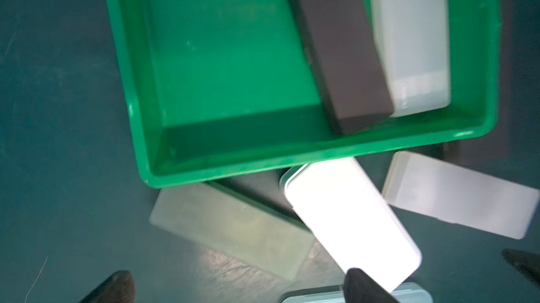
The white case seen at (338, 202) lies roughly 8.0 inches from the fingertips.
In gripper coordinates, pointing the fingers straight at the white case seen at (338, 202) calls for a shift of 4.6 inches to the right and 3.5 inches down.
